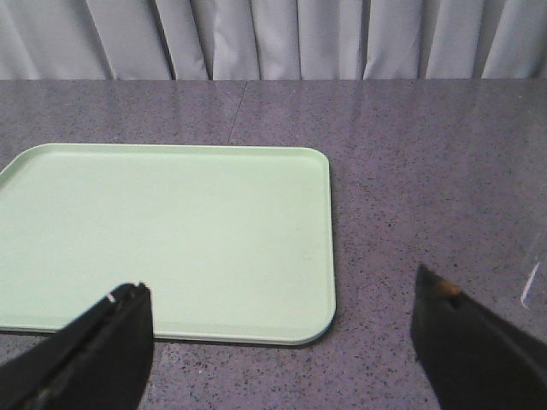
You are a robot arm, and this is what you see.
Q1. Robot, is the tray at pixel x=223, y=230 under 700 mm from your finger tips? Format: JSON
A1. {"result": true}

